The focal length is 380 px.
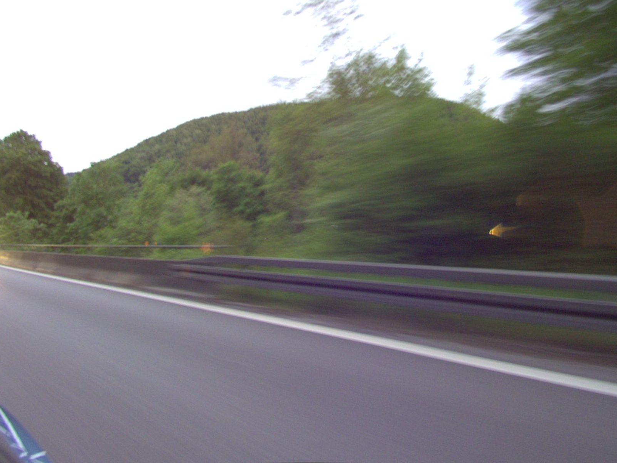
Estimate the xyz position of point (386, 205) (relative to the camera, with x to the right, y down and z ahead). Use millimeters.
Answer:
(2136, -698, 10450)

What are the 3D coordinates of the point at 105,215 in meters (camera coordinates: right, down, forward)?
(-23.49, -1.76, 44.71)

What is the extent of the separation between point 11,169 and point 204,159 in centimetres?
2834

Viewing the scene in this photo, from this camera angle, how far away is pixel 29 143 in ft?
194

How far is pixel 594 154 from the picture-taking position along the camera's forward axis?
665 centimetres

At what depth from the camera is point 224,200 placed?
49.1m

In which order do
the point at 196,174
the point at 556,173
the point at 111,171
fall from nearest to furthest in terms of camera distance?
the point at 556,173
the point at 111,171
the point at 196,174

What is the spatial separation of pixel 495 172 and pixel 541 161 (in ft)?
3.24

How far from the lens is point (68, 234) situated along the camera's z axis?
54.4m

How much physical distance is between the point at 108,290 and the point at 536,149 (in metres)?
10.9

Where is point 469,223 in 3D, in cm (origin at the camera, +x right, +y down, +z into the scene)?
(346, -17, 824)

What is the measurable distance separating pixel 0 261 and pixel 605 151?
3165 cm

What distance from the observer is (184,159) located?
56606mm

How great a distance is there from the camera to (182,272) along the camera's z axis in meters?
9.51

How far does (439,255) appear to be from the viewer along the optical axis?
10.0m

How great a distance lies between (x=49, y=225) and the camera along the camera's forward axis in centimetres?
5759

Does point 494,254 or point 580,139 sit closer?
point 580,139

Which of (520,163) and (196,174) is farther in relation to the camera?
(196,174)

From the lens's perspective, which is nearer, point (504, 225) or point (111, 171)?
point (504, 225)

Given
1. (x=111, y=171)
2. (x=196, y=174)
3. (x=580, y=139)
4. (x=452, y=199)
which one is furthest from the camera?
(x=196, y=174)

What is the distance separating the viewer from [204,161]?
54.6m

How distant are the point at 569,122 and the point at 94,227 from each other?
49480 mm

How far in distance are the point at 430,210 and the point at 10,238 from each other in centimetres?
5561
